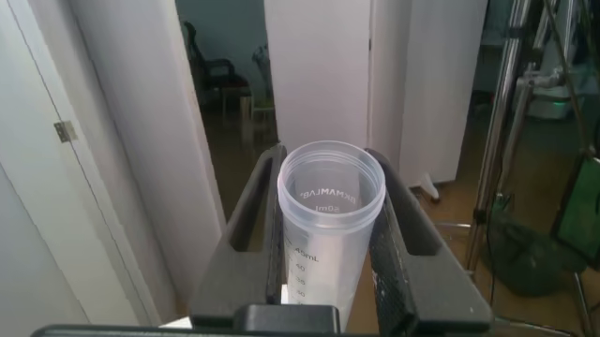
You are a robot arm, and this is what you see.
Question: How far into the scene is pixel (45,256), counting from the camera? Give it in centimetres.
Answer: Looks like 98.8 cm.

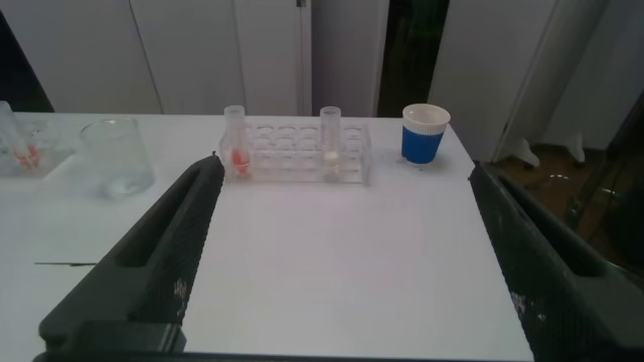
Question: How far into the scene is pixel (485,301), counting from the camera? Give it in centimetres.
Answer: Looks like 37.2 cm.

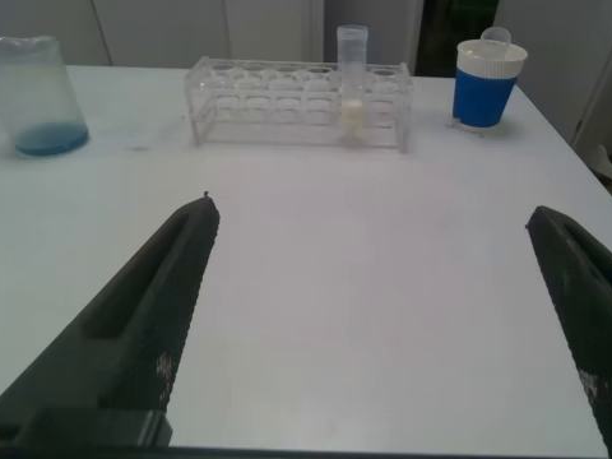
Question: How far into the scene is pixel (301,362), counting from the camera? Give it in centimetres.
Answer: Looks like 25.7 cm.

